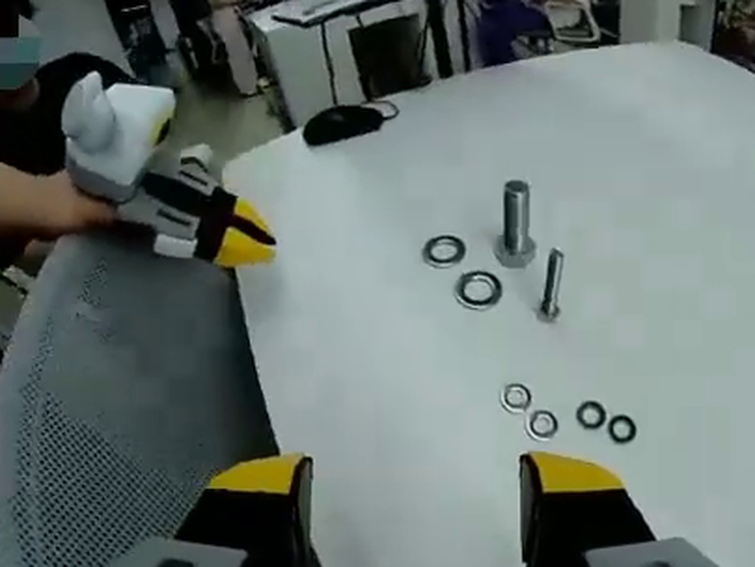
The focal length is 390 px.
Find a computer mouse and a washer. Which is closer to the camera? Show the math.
Computer mouse: at (347, 120), depth ≈ 49.7 cm
Washer: at (468, 278), depth ≈ 30.1 cm
Compare the depths: 30.1 < 49.7
Closer: washer
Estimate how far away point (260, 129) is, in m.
2.961
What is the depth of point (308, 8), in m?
0.533
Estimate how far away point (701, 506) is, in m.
0.152
